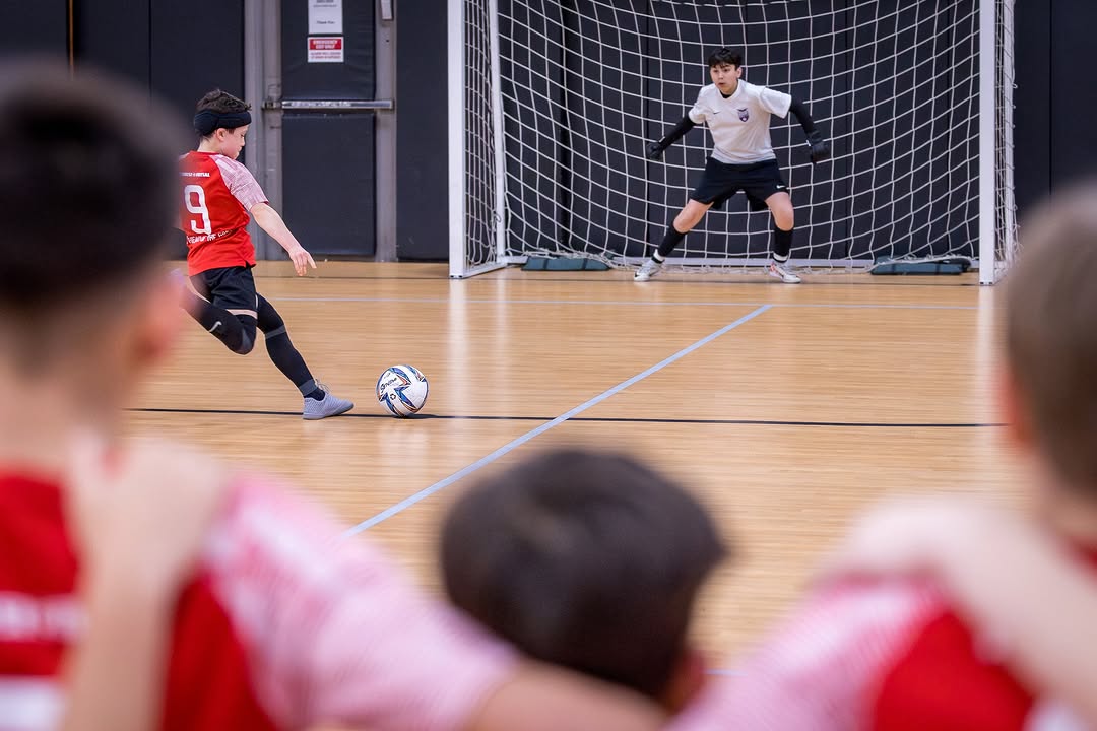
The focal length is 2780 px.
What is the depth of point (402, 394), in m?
9.036
